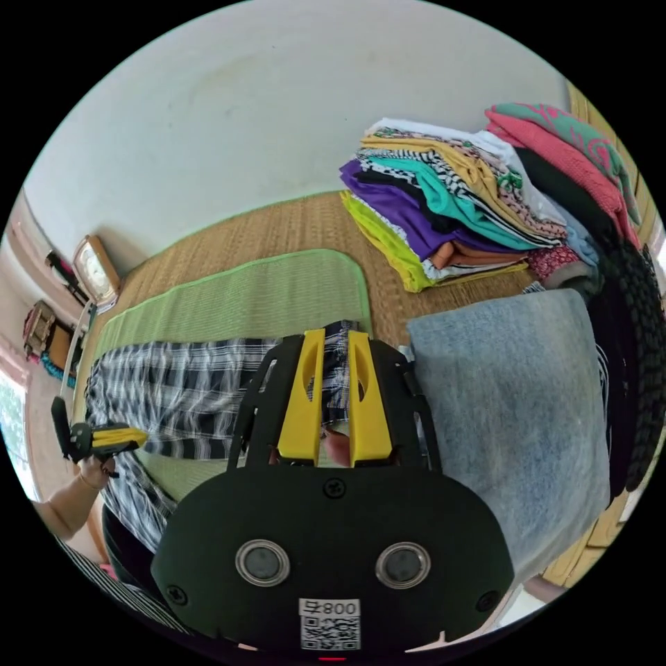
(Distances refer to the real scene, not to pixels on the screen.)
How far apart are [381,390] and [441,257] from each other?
20.2 centimetres

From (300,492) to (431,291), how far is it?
0.297 meters

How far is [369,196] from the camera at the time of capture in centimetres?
26.7

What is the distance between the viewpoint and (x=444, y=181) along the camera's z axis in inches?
5.33

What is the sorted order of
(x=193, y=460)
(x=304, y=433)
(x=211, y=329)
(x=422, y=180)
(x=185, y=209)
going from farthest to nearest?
(x=185, y=209), (x=211, y=329), (x=193, y=460), (x=422, y=180), (x=304, y=433)

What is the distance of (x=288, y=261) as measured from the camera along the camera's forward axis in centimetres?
33.8

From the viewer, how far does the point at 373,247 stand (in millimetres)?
326

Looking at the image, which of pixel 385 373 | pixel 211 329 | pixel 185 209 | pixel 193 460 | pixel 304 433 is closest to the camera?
pixel 304 433

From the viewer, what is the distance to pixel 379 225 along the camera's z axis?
1.009ft

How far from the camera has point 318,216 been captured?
0.388 m

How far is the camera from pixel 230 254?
0.383 meters

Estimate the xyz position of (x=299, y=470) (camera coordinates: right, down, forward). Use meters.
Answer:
(-0.011, 0.038, 0.048)

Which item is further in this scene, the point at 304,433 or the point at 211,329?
the point at 211,329

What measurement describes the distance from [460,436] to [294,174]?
0.576 meters

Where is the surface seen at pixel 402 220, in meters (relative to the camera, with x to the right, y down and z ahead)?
(0.083, -0.146, 0.209)

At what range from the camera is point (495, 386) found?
10.5 cm

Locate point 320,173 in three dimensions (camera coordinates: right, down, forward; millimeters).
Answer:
(-37, -408, 377)

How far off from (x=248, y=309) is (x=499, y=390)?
0.341 metres

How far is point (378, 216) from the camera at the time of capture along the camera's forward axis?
31.7 centimetres

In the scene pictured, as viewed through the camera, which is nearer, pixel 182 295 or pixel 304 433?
pixel 304 433

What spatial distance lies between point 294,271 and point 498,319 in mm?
305

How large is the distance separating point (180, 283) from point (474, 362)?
57.3 centimetres

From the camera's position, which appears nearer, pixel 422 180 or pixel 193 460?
pixel 422 180
